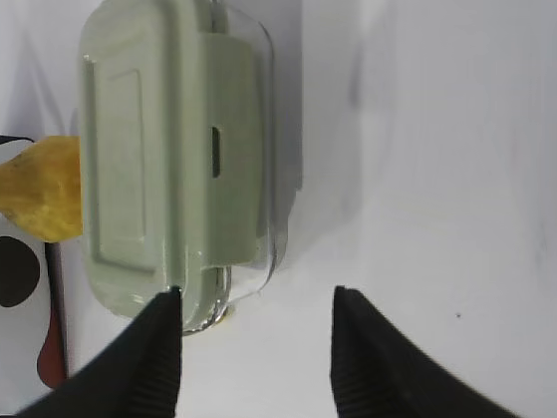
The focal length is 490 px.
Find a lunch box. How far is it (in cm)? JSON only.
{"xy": [171, 157], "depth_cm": 18.4}
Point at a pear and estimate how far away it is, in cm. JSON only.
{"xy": [32, 191], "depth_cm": 30.3}
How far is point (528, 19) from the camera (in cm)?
14.9
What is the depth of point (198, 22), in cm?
17.6
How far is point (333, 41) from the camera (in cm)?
20.3
